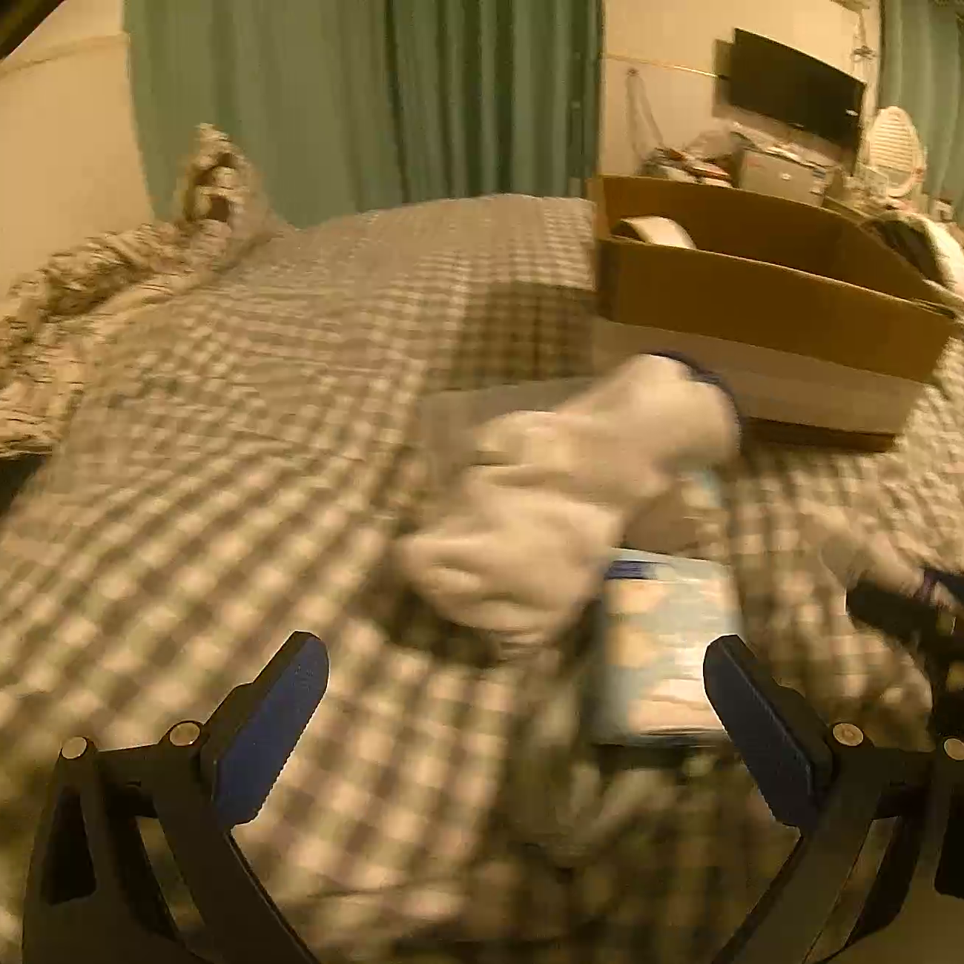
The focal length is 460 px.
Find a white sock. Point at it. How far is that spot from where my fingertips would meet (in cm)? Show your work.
Where the fingertips would meet: at (514, 627), depth ~ 13.1 cm
White sock: at (517, 554), depth ~ 14.2 cm
Forward = object depth - fingertip depth = 14.2 - 13.1 = 1.1 cm
Right of the fingertips ~ 0.1 cm
Down from the fingertips ~ -2.0 cm
Distance = sqrt(forward**2 + right**2 + down**2) = sqrt(1.1**2 + 0.1**2 + (-2.0)**2) = 2.3 cm
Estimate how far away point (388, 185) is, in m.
1.539
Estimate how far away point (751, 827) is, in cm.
10.6
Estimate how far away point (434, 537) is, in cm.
14.1
